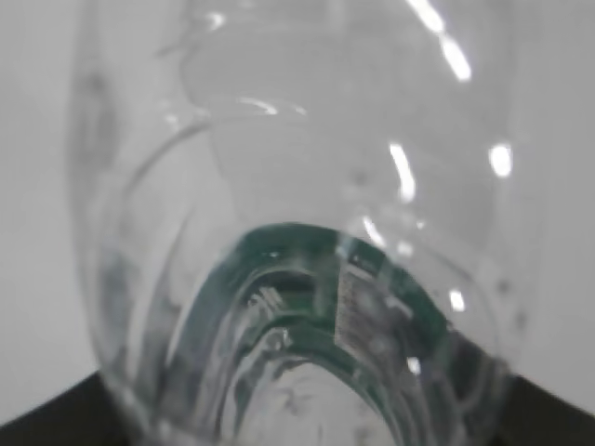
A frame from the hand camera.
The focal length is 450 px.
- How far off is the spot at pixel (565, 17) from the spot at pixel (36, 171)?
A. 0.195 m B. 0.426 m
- B. 0.426 m
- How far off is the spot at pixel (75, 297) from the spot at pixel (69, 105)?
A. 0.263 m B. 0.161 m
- B. 0.161 m
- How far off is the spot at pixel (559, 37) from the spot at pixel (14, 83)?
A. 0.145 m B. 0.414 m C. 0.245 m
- B. 0.414 m
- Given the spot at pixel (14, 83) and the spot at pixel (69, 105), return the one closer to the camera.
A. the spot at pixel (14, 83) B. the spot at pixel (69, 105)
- A. the spot at pixel (14, 83)
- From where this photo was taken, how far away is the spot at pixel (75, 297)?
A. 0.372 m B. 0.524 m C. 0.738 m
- A. 0.372 m
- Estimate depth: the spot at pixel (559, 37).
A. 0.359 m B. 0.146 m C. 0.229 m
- A. 0.359 m
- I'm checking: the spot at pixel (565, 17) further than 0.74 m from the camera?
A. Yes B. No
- B. No
